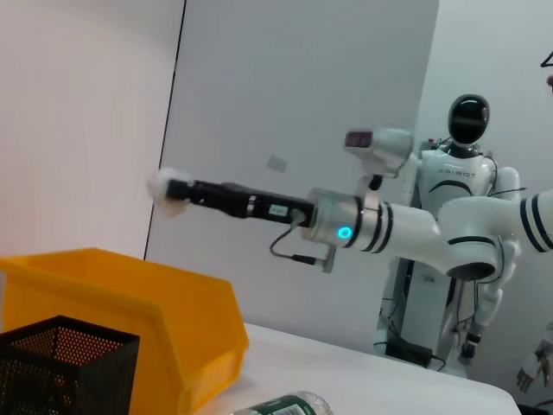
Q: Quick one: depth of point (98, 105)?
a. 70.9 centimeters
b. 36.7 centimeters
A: a
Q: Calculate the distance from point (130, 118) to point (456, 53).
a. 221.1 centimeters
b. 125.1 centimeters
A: a
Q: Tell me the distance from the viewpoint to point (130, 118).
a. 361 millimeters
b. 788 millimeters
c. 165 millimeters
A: b
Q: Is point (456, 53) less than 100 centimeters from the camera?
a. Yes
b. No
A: b
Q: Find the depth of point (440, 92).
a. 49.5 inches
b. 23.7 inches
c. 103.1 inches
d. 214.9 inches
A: c
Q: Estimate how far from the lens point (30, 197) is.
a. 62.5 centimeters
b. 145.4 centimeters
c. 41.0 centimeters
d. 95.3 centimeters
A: a
